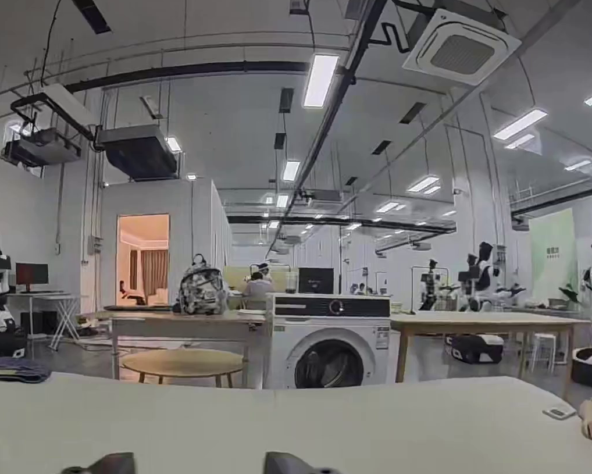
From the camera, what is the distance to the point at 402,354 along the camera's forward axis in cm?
164.4

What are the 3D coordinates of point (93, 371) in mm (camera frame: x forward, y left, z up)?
(2730, 2037, -1353)

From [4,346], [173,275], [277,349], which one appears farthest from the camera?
[173,275]

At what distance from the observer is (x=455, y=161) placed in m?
6.853

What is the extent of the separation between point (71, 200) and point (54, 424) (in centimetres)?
615.6

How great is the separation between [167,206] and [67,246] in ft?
6.993

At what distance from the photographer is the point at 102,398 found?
69.6 cm

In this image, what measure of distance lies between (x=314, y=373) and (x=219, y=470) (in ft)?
3.806

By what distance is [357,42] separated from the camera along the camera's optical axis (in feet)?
12.043

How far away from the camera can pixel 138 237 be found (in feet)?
20.678

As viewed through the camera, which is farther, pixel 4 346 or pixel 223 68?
pixel 223 68

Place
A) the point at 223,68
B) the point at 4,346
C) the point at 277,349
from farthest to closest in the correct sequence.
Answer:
the point at 223,68
the point at 4,346
the point at 277,349

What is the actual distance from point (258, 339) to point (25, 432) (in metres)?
1.261

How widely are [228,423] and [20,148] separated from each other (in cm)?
609.8

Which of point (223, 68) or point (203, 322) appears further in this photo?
point (223, 68)

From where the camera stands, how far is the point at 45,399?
585mm

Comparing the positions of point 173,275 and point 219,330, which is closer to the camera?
point 219,330

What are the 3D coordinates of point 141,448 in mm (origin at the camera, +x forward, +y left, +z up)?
(476, 270, -390)

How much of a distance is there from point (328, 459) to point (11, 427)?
25.48 inches

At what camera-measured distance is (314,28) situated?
4120 millimetres

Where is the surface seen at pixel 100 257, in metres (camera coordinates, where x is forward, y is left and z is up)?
(5.799, 3.854, -0.301)

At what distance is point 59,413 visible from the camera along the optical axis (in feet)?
1.747

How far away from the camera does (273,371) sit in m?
1.465
